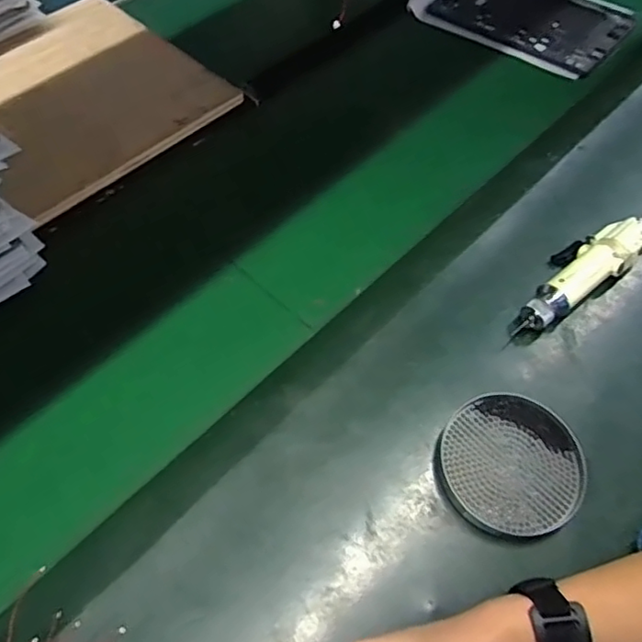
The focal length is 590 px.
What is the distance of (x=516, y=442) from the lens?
503 millimetres

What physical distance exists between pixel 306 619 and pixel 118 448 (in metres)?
0.225

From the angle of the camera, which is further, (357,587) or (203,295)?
(203,295)

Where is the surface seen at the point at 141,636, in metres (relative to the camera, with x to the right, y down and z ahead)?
(-0.126, 0.221, 0.425)

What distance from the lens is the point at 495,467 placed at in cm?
49.2

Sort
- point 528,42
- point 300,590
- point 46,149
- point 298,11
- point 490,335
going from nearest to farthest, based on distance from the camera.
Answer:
point 300,590 < point 490,335 < point 46,149 < point 528,42 < point 298,11

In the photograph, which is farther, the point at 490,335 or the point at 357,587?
the point at 490,335

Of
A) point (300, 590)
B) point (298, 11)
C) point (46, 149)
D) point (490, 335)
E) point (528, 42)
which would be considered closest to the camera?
point (300, 590)

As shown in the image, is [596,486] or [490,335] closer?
[596,486]

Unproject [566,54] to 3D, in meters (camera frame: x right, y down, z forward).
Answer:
(0.324, -0.352, 0.766)

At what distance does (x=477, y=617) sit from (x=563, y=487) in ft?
0.457

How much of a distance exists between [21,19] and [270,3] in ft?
1.464

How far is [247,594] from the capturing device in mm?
445

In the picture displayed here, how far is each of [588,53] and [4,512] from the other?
0.848 metres

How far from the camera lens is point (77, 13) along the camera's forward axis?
0.824 metres

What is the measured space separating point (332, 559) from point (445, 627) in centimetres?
9.9

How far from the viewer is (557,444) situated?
500 millimetres

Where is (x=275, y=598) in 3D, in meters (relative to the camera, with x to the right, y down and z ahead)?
(-0.033, 0.204, 0.446)

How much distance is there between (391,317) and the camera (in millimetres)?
565

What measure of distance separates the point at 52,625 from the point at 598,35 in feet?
2.984

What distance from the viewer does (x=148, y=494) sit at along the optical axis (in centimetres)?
47.5

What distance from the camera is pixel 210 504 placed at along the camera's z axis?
1.553 feet

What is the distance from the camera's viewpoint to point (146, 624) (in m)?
0.429
